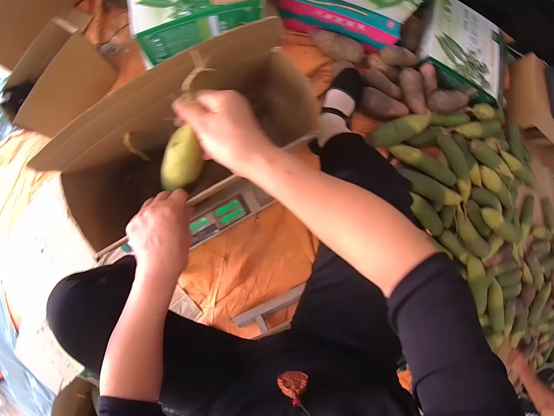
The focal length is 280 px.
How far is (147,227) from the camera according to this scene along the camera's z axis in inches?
12.25

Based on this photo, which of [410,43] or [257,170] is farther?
[410,43]

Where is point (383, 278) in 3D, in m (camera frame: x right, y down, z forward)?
(0.100, 0.067, 0.249)

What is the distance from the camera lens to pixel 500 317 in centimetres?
70.5

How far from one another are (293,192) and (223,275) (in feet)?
1.681

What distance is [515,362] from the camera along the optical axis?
2.328 feet

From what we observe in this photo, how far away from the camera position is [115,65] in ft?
2.172

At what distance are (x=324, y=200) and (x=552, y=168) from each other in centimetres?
138.0

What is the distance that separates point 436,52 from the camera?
0.637 m

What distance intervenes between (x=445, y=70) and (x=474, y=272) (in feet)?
2.008

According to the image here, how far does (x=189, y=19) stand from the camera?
16.91 inches

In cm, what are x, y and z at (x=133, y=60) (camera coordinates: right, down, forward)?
(-47.9, -48.4, 75.3)

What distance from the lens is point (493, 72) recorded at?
644mm

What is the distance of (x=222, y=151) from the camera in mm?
263

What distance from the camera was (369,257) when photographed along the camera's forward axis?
0.249 m

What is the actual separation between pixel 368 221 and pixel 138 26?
53.4cm

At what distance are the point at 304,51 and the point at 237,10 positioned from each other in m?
0.309

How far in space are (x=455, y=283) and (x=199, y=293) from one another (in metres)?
0.647

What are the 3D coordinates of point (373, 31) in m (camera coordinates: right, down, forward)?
(0.258, -0.486, 0.635)
